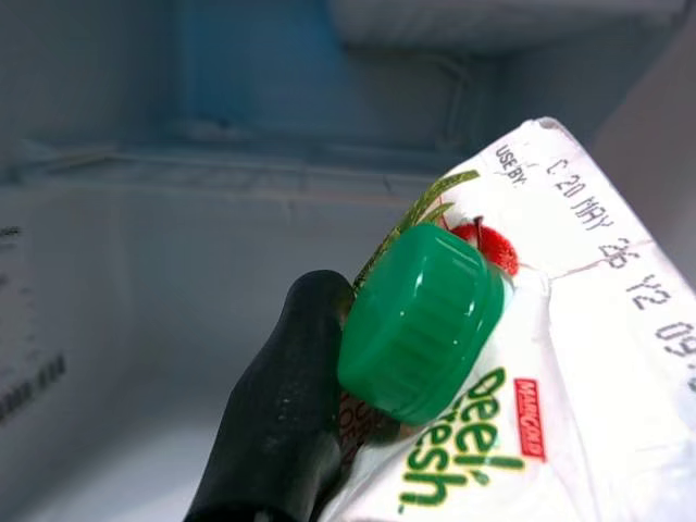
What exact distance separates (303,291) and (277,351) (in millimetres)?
14

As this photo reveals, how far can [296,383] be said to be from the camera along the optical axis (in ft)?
0.206

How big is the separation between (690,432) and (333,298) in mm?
57

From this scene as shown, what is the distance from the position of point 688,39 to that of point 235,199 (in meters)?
0.255

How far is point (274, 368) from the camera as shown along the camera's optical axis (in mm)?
65

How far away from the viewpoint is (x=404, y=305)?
0.200ft

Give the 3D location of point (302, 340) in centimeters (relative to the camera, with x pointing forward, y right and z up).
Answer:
(6.9, -0.7, -1.3)

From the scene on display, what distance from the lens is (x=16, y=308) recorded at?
0.796 ft

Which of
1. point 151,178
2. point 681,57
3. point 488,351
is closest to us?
point 488,351

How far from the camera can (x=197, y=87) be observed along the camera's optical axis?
43.8 centimetres

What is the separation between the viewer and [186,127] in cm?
43.2

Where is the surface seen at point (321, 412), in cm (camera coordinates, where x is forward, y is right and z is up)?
(6.2, -0.4, -2.2)

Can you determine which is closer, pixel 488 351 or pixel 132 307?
pixel 488 351

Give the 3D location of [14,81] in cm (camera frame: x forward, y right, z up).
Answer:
(23.3, -17.8, 9.5)

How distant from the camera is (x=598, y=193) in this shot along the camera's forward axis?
6.8 centimetres

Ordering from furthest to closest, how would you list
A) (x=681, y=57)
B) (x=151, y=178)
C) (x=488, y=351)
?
(x=151, y=178) > (x=681, y=57) > (x=488, y=351)

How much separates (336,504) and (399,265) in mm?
35

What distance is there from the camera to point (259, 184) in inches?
11.94

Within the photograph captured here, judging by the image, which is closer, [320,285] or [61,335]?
[320,285]

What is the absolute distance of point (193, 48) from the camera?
425mm

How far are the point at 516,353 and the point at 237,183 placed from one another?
27.0cm

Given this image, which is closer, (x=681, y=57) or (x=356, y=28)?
(x=681, y=57)
